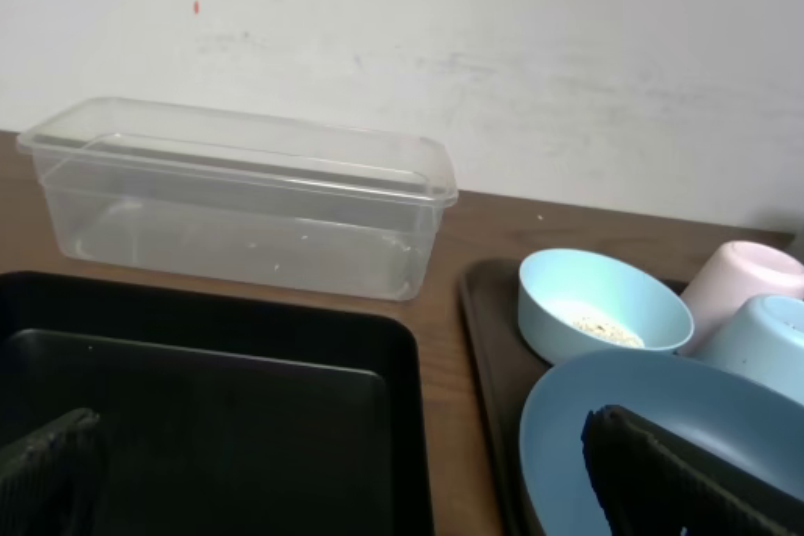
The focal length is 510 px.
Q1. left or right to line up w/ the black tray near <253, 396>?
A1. left

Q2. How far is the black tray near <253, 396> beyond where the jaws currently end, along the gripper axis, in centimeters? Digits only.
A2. 16.5

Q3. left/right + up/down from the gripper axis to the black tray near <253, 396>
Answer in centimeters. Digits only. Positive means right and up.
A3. [-5.7, -13.7]

